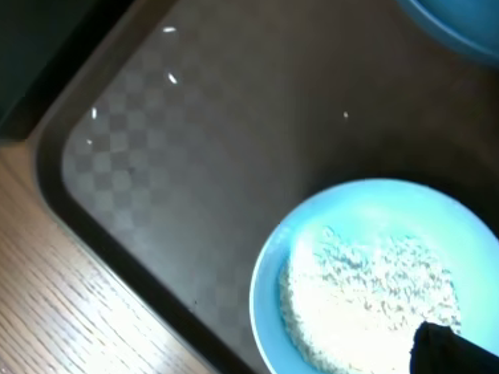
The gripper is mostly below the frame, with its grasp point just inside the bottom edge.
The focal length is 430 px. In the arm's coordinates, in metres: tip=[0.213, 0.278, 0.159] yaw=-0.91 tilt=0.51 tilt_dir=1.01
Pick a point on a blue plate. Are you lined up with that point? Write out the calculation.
Blue plate: at (368, 208)
Going straight down, the gripper lands at: (244, 277)
Offset right in the image ≈ 0.068 m
Offset up in the image ≈ 0.041 m
Image right, in the arm's axes = (cos(yaw), sin(yaw)) = (cos(-0.91), sin(-0.91)) = (0.614, -0.790)
Image up, in the arm's axes = (-sin(yaw), cos(yaw)) = (0.790, 0.614)
Move = offset right × image right + offset up × image up = 0.068 × (0.614, -0.790) + 0.041 × (0.790, 0.614) = (0.074, -0.029) m
Target = tip + move = (0.213, 0.278) + (0.074, -0.029) = (0.287, 0.249) m
Distance to move = √(0.074² + (-0.029)²) = 0.079 m
Lined up (within 0.02 m)? 0.079 ≥ 0.02, so no
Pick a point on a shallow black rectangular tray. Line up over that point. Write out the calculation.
Shallow black rectangular tray: at (13, 23)
Going straight down, the gripper lands at: (244, 277)
Offset right in the image ≈ -0.156 m
Offset up in the image ≈ 0.167 m
Image right, in the arm's axes = (cos(yaw), sin(yaw)) = (cos(-0.91), sin(-0.91)) = (0.614, -0.790)
Image up, in the arm's axes = (-sin(yaw), cos(yaw)) = (0.790, 0.614)
Move = offset right × image right + offset up × image up = -0.156 × (0.614, -0.790) + 0.167 × (0.790, 0.614) = (0.036, 0.226) m
Target = tip + move = (0.213, 0.278) + (0.036, 0.226) = (0.249, 0.504) m
Distance to move = √(0.036² + 0.226²) = 0.229 m
Lined up already (within 0.02 m)? 0.229 ≥ 0.02, so no
